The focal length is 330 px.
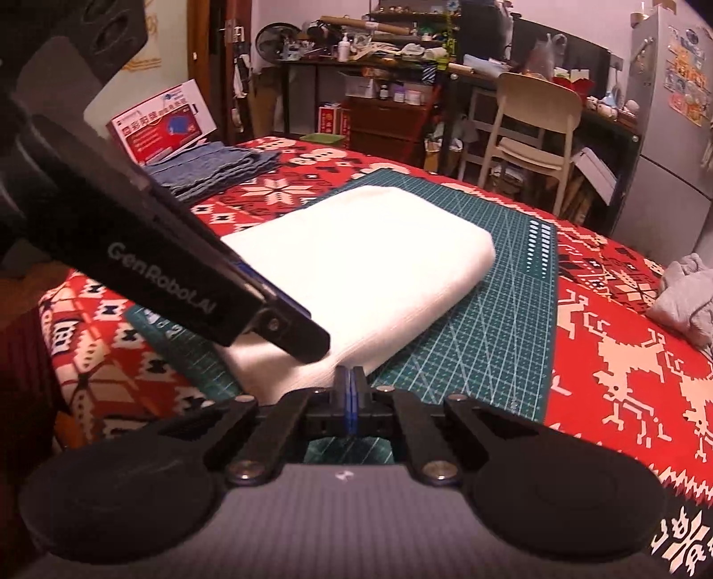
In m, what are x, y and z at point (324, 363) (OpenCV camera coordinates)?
(-0.009, 0.034, 0.158)

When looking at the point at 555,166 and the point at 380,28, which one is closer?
the point at 555,166

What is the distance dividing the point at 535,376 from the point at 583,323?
0.344 feet

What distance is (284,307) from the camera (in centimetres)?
12.8

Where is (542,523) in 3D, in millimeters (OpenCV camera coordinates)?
(30, 35, 34)

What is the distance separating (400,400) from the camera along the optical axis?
94 mm

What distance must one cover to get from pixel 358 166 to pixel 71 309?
1.544ft

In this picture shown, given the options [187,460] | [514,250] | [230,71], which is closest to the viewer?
[187,460]

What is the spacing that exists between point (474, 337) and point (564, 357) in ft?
0.27

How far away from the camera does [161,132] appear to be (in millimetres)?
1275

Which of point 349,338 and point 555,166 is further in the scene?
point 555,166

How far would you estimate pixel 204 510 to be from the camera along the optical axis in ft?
0.13

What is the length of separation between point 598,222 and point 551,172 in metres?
0.58

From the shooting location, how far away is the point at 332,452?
15.7 centimetres

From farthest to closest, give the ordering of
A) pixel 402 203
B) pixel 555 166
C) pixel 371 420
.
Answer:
pixel 555 166
pixel 402 203
pixel 371 420

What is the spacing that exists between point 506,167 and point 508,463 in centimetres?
171.4

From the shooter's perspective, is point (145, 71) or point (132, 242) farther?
point (145, 71)

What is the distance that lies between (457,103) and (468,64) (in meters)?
0.30

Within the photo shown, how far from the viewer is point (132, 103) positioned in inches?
45.81

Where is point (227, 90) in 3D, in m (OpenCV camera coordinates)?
(-0.711, -1.254, 1.682)

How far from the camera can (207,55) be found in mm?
1343

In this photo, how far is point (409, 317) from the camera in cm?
19.0

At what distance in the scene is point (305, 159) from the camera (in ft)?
1.80
